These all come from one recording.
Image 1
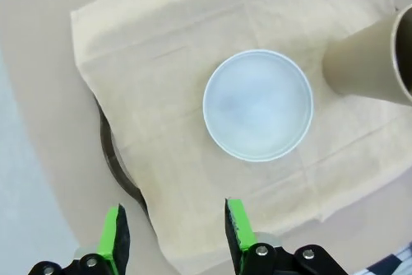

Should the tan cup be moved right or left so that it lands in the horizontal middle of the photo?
left
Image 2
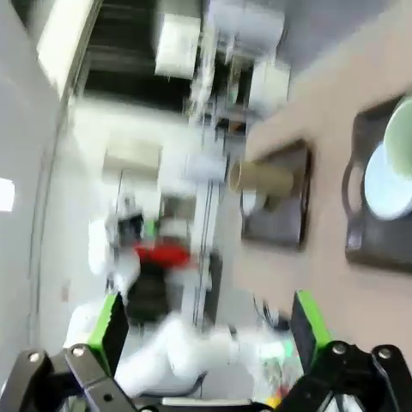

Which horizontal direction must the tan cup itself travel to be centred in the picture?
left
